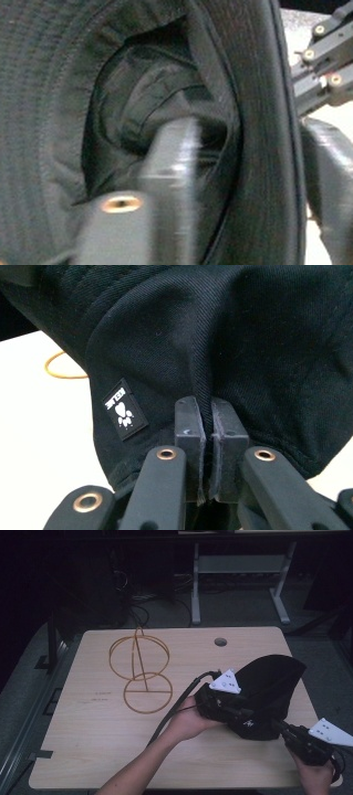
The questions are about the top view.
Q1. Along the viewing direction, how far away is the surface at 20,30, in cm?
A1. ~19.2 centimeters

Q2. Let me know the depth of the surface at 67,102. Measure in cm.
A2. ~20.3 centimeters

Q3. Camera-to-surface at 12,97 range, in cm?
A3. ~19.6 centimeters

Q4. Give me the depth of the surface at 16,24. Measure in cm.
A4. ~19.1 centimeters

